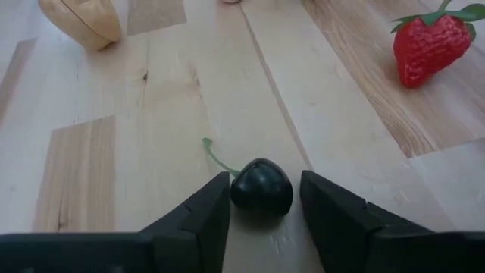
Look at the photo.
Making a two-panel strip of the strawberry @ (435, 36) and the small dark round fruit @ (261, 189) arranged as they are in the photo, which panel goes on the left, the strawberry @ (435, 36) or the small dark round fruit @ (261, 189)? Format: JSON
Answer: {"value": "the small dark round fruit"}
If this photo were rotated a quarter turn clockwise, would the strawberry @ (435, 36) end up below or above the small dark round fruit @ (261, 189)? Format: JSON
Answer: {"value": "below"}
